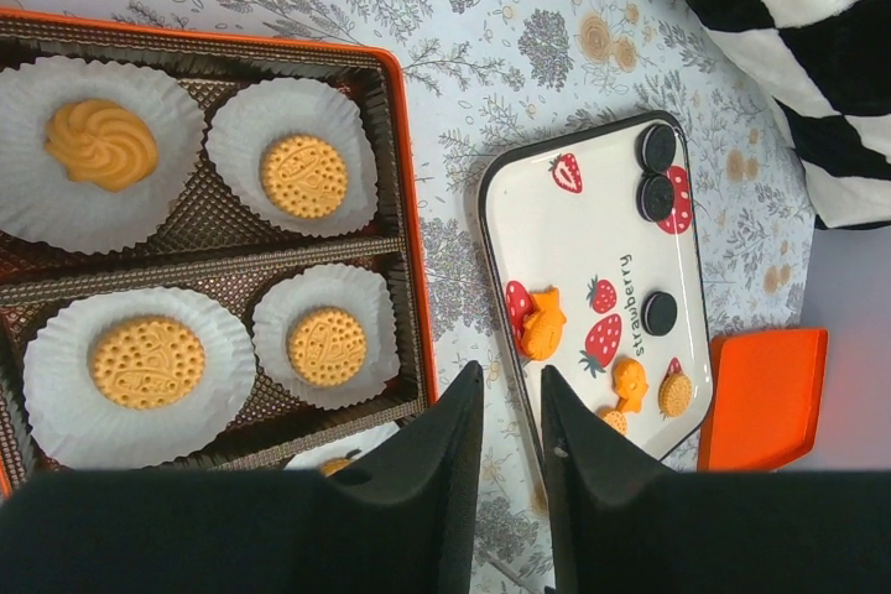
**Question:** Suppose the round golden cookie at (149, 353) moved straight down the image without any sideways drift. Would it end up in the left half of the frame?
A: no
B: yes
**Answer:** B: yes

**Question:** Between saying the round golden cookie is on the photo's right and saying it is on the photo's left, which is accurate, the second or the first?
A: the first
B: the second
**Answer:** B: the second

